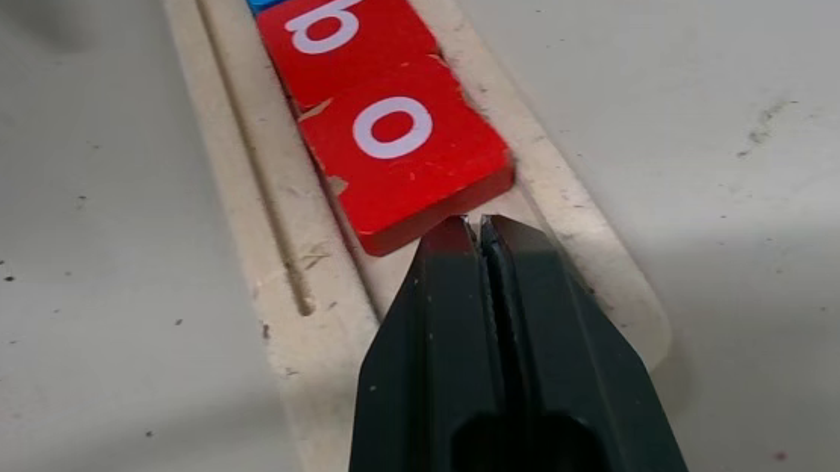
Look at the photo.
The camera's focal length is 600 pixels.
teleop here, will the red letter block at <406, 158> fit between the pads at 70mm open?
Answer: Yes.
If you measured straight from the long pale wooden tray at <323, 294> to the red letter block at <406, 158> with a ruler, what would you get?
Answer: 27mm.
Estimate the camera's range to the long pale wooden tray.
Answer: 101mm.
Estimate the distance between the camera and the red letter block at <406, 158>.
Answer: 105mm.
